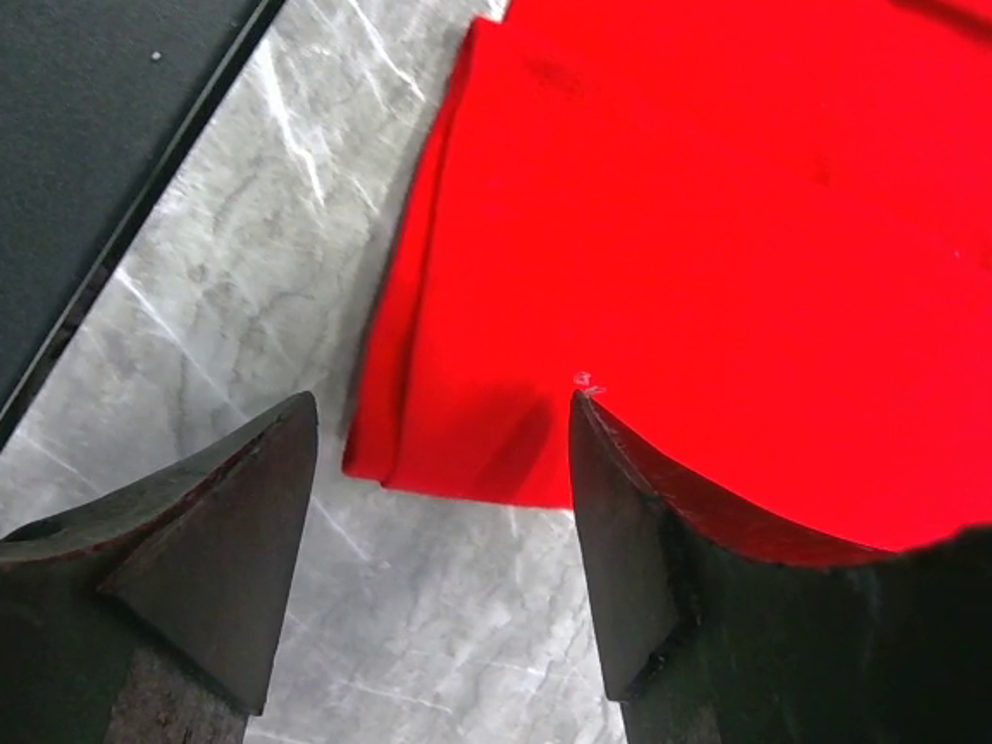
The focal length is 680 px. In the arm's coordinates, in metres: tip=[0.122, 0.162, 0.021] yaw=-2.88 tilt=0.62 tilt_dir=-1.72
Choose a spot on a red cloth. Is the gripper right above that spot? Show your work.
Red cloth: pixel (708, 183)
Where the gripper would land: (432, 400)
Error right in the picture ≈ 0.070 m
Error up in the picture ≈ 0.046 m
Picture right, in the arm's axes = (cos(yaw), sin(yaw)) = (cos(-2.88), sin(-2.88)) = (-0.966, -0.259)
Picture up, in the arm's axes = (-sin(yaw), cos(yaw)) = (0.259, -0.966)
Move = error right * picture right + error up * picture up = 0.070 * (-0.966, -0.259) + 0.046 * (0.259, -0.966) = (-0.056, -0.063) m
Goal = tip + move = (0.122, 0.162) + (-0.056, -0.063) = (0.066, 0.099) m
Distance to move = sqrt((-0.056)^2 + (-0.063)^2) = 0.084 m
Lined up (within 0.02 m)? 0.084 >= 0.02, so no
